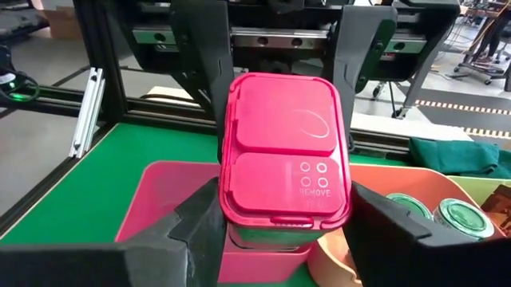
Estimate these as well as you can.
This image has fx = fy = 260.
(1) Which way should the camera pan to push the green-lidded jar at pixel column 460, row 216 out of the frame as quickly as possible: right or left?
Solution: left
(2) Which way, right or left, should the green-lidded jar be pushed, as seen from the camera, to bring it to the middle of the picture?
Solution: left
